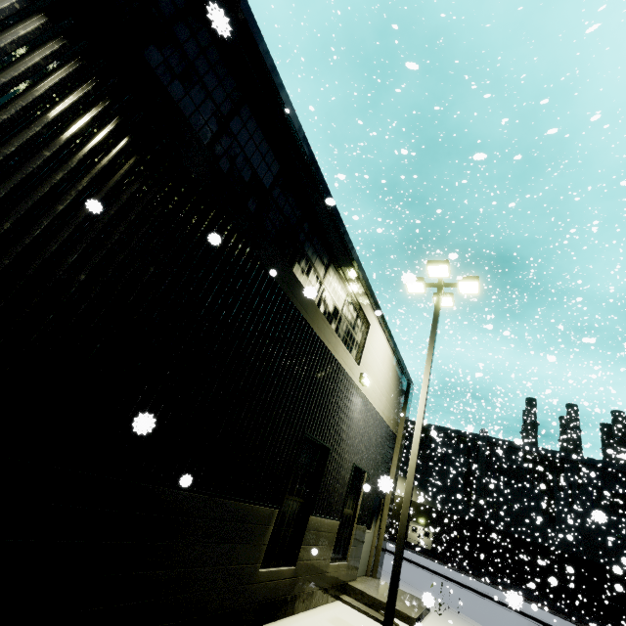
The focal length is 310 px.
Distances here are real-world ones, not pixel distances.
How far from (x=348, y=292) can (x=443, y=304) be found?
510 cm

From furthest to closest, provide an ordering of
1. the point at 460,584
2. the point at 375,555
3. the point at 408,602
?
the point at 460,584
the point at 375,555
the point at 408,602

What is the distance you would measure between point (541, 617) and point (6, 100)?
29487mm

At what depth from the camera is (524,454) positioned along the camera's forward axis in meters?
41.7

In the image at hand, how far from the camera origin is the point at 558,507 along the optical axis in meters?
37.2

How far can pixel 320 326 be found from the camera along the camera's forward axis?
7238 mm

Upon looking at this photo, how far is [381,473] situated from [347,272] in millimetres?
8182

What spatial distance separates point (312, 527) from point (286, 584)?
46.4 inches

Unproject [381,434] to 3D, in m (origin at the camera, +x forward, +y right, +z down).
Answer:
(11.68, 2.57, 4.54)

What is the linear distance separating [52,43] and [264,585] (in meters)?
8.19

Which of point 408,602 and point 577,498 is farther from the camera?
point 577,498

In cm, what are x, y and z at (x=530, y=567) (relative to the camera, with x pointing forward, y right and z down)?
(3575, 2486, 2910)

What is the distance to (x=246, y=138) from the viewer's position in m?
5.13

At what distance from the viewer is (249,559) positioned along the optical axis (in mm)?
5434

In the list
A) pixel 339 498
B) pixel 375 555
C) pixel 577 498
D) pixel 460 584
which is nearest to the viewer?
pixel 339 498

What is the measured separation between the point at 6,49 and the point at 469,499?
170ft

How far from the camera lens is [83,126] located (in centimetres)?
302

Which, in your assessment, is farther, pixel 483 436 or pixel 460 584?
pixel 483 436

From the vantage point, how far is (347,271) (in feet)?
27.6

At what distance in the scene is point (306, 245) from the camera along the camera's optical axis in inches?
270

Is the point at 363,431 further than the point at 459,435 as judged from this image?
No

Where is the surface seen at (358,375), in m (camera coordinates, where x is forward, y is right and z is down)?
(9.41, 1.37, 1.87)

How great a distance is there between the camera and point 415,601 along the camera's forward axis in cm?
1019
